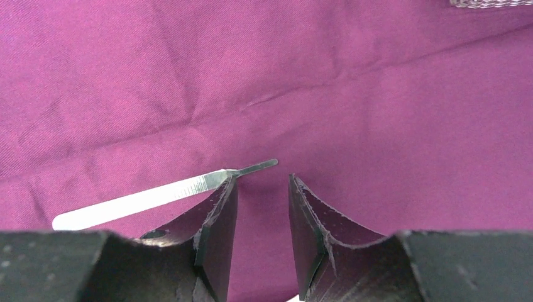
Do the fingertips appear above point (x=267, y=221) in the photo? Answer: yes
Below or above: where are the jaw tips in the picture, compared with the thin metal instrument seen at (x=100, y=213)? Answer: above
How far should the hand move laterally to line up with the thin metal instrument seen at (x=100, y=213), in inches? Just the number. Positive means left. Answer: +3.4
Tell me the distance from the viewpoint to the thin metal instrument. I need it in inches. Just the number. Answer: 5.7
